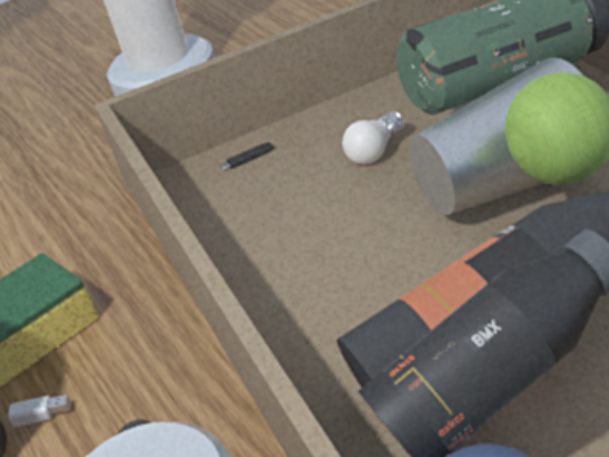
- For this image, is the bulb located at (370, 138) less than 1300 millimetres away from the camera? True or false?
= True.
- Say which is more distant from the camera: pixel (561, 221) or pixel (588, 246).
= pixel (561, 221)
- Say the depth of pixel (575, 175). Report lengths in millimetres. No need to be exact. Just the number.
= 517
